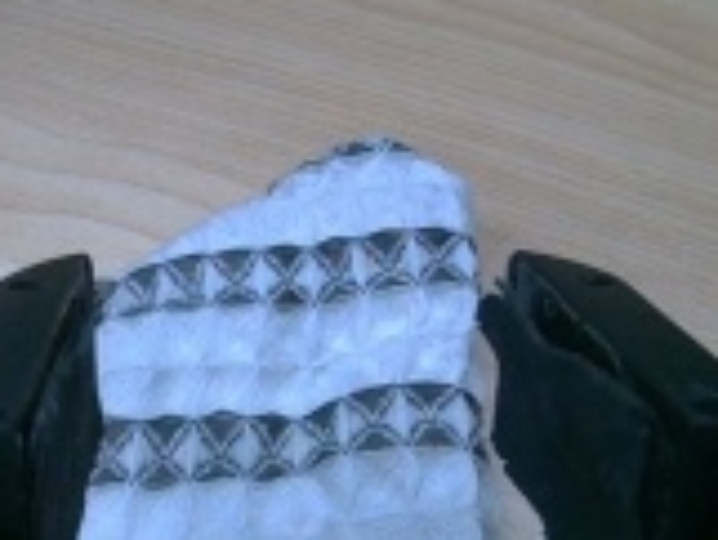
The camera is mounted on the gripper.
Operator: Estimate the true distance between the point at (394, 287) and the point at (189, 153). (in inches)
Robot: 3.3
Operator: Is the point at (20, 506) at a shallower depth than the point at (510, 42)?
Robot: Yes.
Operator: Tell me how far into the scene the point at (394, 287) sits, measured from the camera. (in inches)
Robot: 7.6
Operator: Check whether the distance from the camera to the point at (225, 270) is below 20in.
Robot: Yes.
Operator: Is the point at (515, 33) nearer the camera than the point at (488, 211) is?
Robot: No.
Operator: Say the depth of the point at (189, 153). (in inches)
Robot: 9.9
